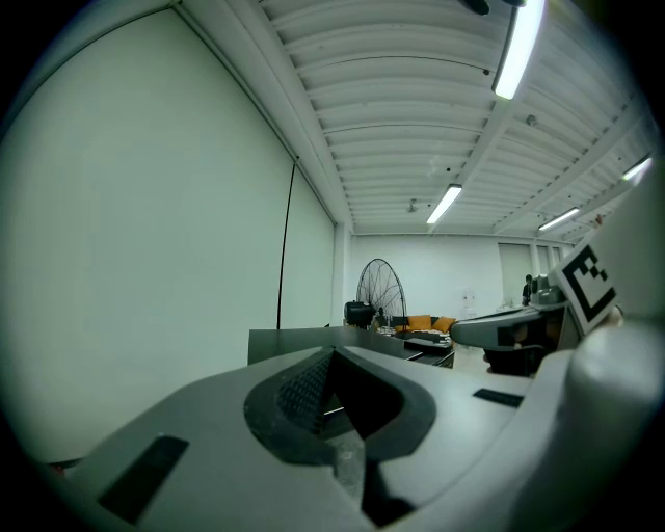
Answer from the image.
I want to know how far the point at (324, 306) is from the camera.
Around 249.8 centimeters.
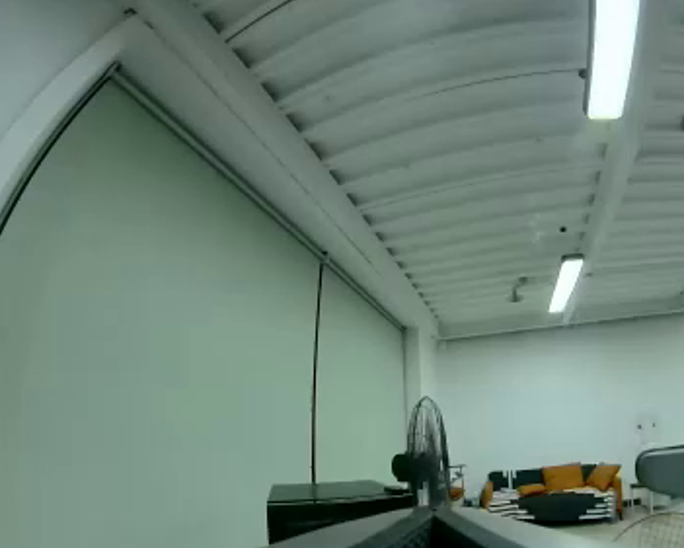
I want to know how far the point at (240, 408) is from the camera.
Around 138.8 centimeters.
